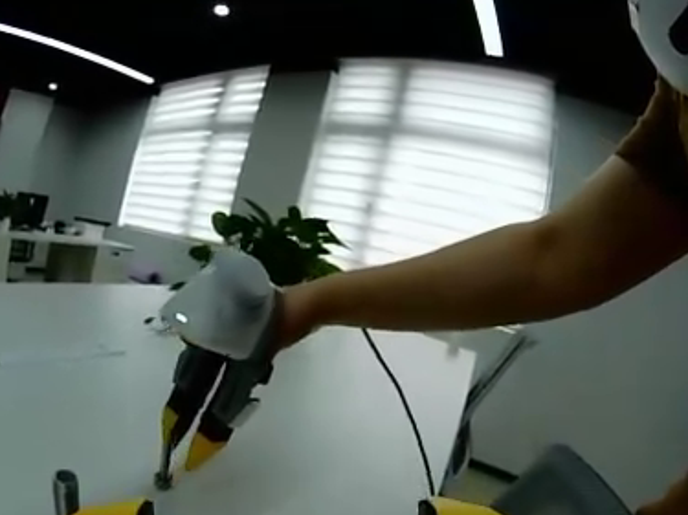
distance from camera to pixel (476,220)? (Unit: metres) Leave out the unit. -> 2.40
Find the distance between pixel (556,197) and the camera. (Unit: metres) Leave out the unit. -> 2.17
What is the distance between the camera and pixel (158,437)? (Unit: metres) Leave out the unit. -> 0.38
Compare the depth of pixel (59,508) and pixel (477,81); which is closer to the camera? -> pixel (59,508)
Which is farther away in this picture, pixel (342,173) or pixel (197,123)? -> pixel (197,123)
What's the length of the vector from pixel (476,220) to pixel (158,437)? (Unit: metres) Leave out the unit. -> 2.33
